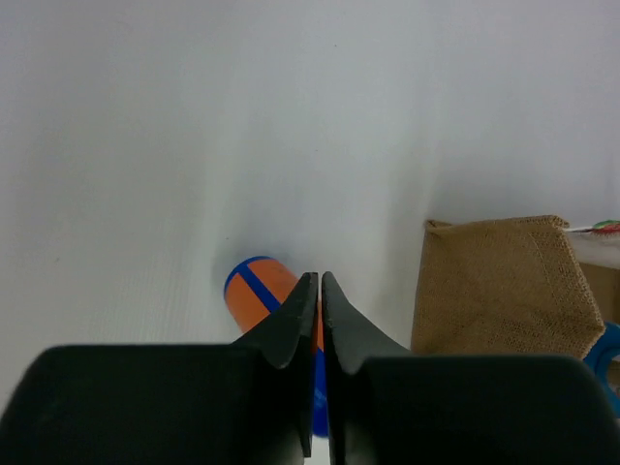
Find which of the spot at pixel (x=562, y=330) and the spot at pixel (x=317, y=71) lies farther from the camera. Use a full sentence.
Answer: Out of the spot at pixel (x=562, y=330) and the spot at pixel (x=317, y=71), the one further from the camera is the spot at pixel (x=317, y=71).
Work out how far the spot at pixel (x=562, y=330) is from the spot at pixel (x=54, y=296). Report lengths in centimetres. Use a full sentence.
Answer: Taking depth into account, the spot at pixel (x=562, y=330) and the spot at pixel (x=54, y=296) are 36 centimetres apart.
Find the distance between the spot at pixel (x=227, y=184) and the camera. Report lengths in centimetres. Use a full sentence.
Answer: Measured from the camera, the spot at pixel (x=227, y=184) is 33 centimetres away.
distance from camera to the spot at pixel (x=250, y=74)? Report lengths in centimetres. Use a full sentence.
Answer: Measured from the camera, the spot at pixel (x=250, y=74) is 34 centimetres away.
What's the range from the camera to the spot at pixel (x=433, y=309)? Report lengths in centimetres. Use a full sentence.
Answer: The range from the camera to the spot at pixel (x=433, y=309) is 32 centimetres.
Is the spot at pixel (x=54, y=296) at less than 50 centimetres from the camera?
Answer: yes
